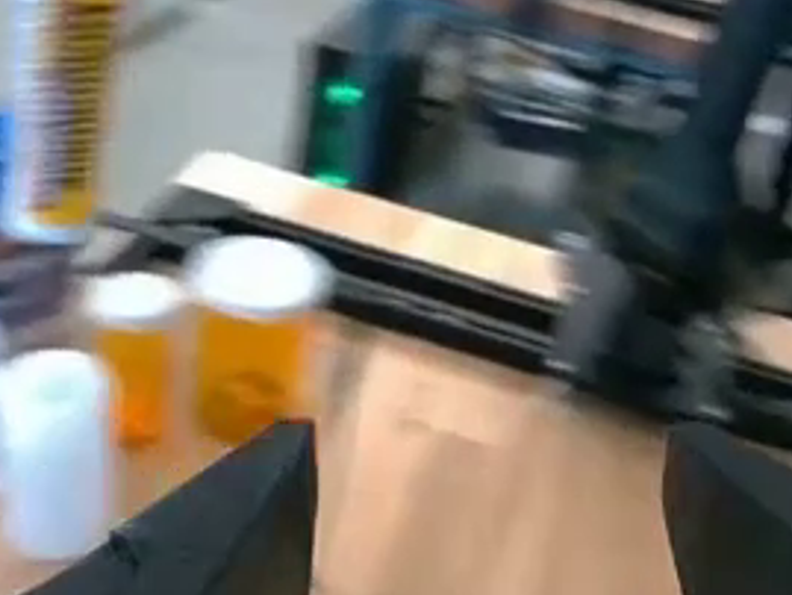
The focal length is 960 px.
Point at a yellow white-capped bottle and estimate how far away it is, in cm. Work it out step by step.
Pixel: (57, 116)
Opposite edges: (17, 47), (113, 53)
Apparent span = √((113 - 17)² + (53 - 47)²) = 96 px
Actual span ≈ 1.7 cm
Depth = focal length × actual span / apparent span = 960 × 1.7 / 96 = 17.0 cm
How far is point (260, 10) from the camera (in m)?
3.958
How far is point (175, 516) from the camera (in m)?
0.080
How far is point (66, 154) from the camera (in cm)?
18.3
